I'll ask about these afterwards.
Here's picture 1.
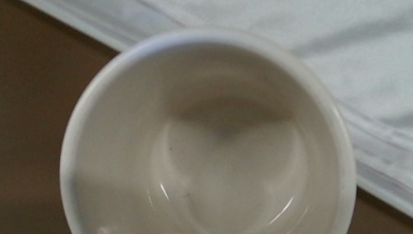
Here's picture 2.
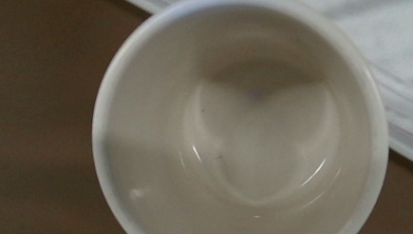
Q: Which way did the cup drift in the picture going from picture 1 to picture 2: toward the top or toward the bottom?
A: toward the top
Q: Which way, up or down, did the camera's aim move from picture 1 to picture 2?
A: down
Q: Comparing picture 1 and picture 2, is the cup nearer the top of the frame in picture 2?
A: yes
